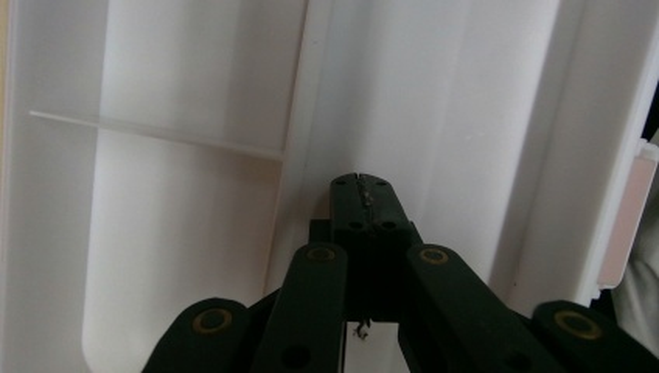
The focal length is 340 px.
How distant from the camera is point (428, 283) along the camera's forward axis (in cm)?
6.6

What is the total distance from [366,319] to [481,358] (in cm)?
4.1

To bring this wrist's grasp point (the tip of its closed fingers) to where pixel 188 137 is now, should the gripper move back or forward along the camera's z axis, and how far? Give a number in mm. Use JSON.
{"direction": "forward", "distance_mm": 45}

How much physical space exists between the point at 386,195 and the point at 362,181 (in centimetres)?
1.8

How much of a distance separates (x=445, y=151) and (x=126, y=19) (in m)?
0.16

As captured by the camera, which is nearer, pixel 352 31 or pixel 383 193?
pixel 383 193

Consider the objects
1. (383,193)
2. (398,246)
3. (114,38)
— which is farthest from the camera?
(114,38)

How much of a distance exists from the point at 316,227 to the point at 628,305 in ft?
0.87

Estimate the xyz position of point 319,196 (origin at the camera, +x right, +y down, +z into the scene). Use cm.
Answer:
(-0.4, 0.4, 14.1)

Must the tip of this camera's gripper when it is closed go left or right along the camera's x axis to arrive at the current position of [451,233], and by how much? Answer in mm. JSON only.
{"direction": "right", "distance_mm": 44}

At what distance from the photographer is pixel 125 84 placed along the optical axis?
15.7 centimetres

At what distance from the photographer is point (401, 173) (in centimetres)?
14.8

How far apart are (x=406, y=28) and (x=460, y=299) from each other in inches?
4.62

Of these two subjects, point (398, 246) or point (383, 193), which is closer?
point (398, 246)

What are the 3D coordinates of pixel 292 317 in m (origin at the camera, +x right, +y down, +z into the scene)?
(-0.006, 0.022, 0.056)

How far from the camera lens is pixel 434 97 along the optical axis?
143 millimetres

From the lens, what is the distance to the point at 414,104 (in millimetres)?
144

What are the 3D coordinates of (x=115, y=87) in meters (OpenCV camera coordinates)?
(-0.101, -0.047, 0.157)

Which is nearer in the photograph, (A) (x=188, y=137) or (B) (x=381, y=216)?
(B) (x=381, y=216)

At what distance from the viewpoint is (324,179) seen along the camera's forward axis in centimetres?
14.5

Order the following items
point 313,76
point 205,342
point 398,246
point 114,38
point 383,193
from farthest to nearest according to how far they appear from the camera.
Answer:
point 114,38
point 313,76
point 383,193
point 398,246
point 205,342

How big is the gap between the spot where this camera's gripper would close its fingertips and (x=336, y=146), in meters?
0.04

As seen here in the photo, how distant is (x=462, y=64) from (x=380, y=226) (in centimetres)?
9.4

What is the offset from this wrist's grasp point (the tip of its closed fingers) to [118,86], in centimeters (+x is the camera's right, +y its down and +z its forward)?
(-10.9, -5.5, 4.4)

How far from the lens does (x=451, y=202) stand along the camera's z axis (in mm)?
148

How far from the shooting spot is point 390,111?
0.14 meters

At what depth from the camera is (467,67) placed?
14.1 cm
